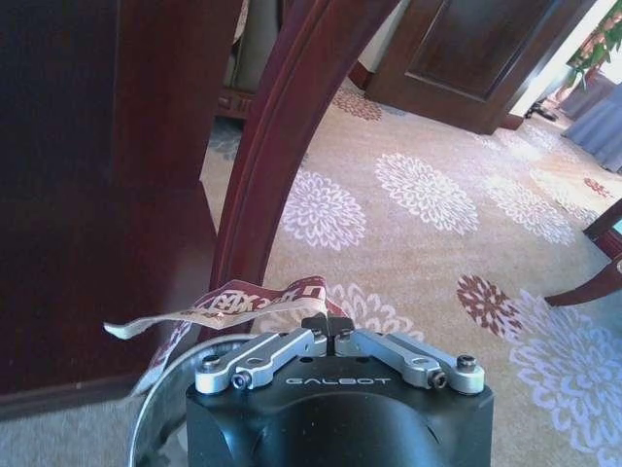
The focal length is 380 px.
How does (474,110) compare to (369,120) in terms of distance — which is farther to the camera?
(474,110)

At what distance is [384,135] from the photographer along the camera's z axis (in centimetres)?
163.7

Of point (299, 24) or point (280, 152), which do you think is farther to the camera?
point (280, 152)

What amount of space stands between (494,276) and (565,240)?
65.2 cm

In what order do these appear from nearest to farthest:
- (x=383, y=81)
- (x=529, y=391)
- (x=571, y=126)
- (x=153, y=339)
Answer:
(x=153, y=339) < (x=529, y=391) < (x=383, y=81) < (x=571, y=126)

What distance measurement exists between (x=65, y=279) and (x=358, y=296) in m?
0.599

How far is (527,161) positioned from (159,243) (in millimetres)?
2155

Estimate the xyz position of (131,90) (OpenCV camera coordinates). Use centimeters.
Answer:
(-29.7, -24.4, 63.9)

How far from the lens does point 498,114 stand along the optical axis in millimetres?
2106

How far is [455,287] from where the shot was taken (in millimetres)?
1081

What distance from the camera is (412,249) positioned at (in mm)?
1128

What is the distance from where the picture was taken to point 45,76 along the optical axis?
57.3 centimetres

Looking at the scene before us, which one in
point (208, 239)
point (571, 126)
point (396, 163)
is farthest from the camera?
point (571, 126)

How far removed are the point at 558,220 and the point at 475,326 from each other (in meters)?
1.062

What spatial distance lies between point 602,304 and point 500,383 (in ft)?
2.471

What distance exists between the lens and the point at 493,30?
1751 millimetres

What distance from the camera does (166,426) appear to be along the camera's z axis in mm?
471

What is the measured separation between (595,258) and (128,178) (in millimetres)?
1792

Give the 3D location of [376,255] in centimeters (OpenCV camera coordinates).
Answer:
(19.0, 5.4, 104.5)

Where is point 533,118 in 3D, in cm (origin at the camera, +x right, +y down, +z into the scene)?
(178.2, -92.6, 298.1)

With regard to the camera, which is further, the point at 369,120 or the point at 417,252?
the point at 369,120

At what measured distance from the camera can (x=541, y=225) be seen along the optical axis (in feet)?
5.311

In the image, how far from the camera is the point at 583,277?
56.06 inches
